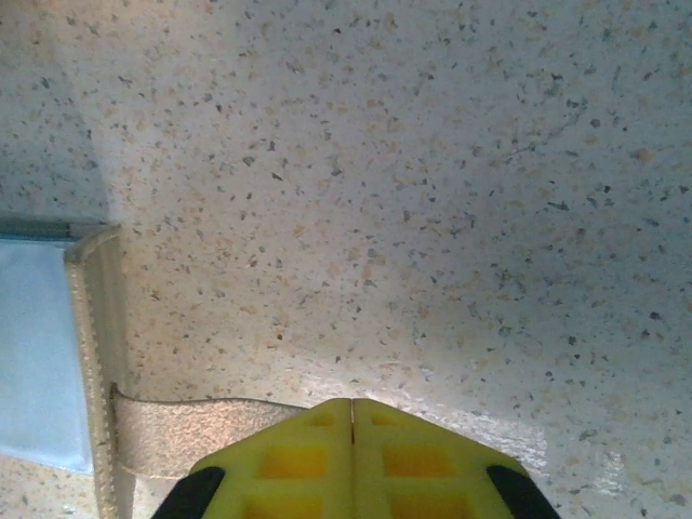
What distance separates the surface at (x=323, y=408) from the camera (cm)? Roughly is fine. Roughly 8 centimeters from the viewpoint.
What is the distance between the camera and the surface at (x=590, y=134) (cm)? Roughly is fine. 11 centimeters or so.
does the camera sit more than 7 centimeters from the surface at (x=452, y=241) Yes.
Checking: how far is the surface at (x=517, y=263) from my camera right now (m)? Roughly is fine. The camera is 0.12 meters from the surface at (x=517, y=263).
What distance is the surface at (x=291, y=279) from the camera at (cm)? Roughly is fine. Roughly 14 centimeters from the viewpoint.
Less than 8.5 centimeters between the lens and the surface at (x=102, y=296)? No.
